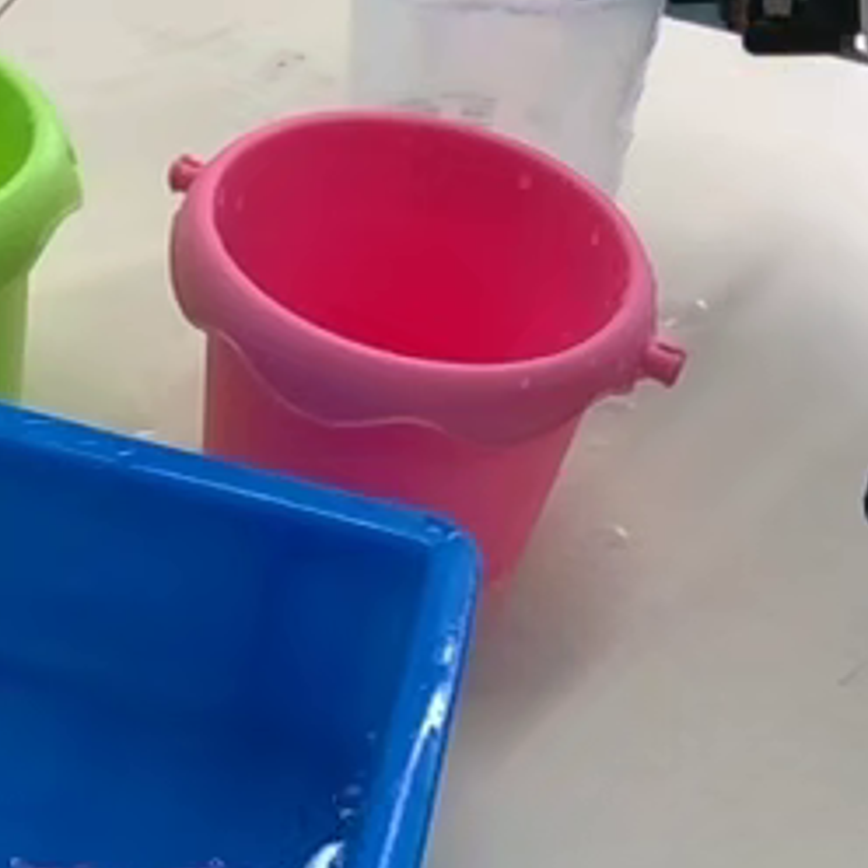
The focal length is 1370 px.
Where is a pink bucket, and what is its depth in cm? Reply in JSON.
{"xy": [411, 292], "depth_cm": 38.2}
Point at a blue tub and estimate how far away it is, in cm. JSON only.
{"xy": [201, 656], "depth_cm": 27.7}
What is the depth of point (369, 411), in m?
0.300
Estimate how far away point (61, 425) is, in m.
0.271
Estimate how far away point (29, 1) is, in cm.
60.1
